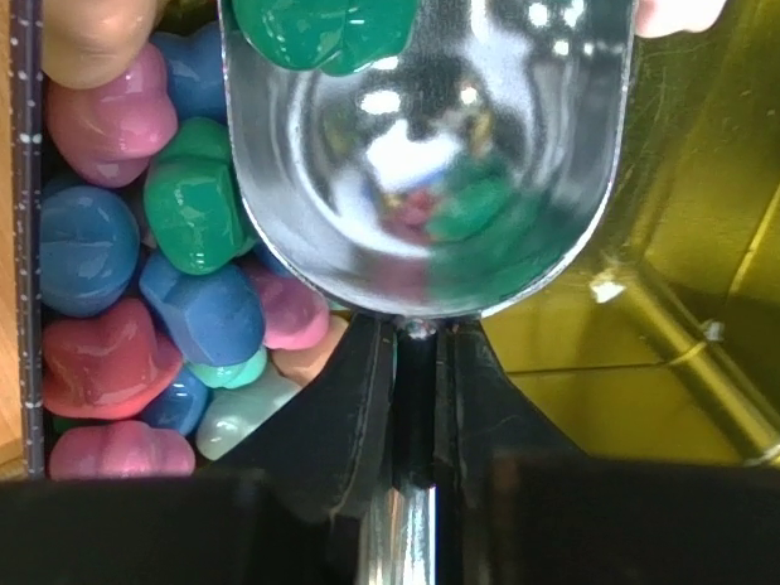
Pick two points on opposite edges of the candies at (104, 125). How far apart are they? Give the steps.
Physical size ≈ 2.0 cm
Opposite edges: (55, 145), (170, 100)
Apparent size = √((170 - 55)² + (145 - 100)²) = 123 px
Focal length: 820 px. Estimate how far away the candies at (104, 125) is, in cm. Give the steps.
Depth = focal length · physical size / apparent size = 820 · 2.0 / 123 = 13.3 cm
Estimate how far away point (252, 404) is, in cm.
17.3
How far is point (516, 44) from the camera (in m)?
0.123
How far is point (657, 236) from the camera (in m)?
0.221
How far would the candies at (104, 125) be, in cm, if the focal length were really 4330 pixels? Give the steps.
Depth = focal length · physical size / apparent size = 4330 · 2.0 / 123 = 70.4 cm
